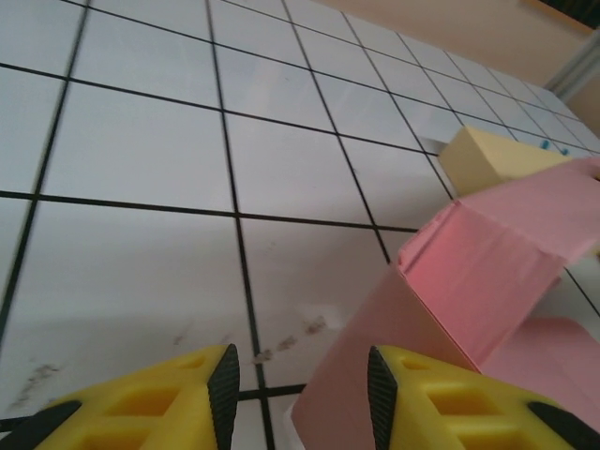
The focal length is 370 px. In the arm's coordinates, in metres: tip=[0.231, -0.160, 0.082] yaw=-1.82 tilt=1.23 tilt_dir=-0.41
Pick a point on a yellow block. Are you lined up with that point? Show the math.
Yellow block: at (487, 155)
Spot straight below the gripper: (225, 433)
Offset right in the image ≈ 0.184 m
Offset up in the image ≈ 0.217 m
Image right, in the arm's axes = (cos(yaw), sin(yaw)) = (cos(-1.82), sin(-1.82)) = (-0.247, -0.969)
Image up, in the arm's axes = (-sin(yaw), cos(yaw)) = (0.969, -0.247)
Move = offset right × image right + offset up × image up = 0.184 × (-0.247, -0.969) + 0.217 × (0.969, -0.247) = (0.165, -0.232) m
Target = tip + move = (0.231, -0.160) + (0.165, -0.232) = (0.396, -0.392) m
Distance to move = √(0.165² + (-0.232)²) = 0.285 m
Lined up (within 0.02 m)? 0.285 ≥ 0.02, so no
